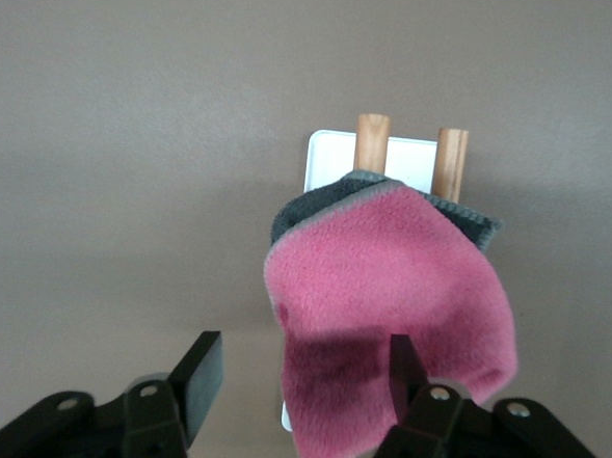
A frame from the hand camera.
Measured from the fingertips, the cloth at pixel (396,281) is 51mm away.
